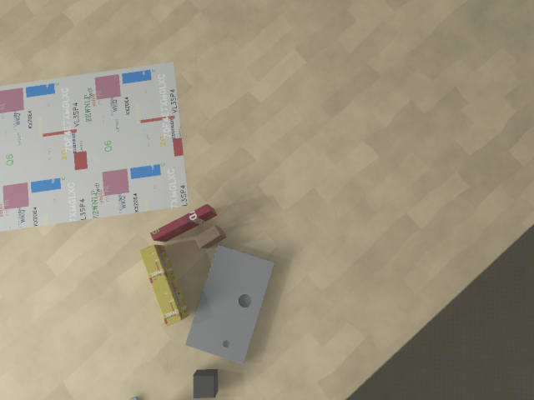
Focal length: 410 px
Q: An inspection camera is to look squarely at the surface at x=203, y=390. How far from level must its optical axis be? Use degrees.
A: 90 degrees
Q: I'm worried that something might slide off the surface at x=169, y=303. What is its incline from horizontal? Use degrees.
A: 1 degree
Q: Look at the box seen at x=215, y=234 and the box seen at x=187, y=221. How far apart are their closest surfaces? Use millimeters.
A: 18 millimeters
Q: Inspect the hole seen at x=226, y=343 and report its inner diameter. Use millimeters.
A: 8 millimeters
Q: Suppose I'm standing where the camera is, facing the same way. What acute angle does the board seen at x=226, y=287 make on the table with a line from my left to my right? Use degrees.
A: 73 degrees
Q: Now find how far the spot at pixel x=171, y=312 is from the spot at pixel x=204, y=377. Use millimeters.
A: 90 millimeters
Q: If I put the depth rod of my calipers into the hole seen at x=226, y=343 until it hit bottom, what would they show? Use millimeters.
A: 3 millimeters
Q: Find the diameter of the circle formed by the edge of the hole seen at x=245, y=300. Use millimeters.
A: 17 millimeters
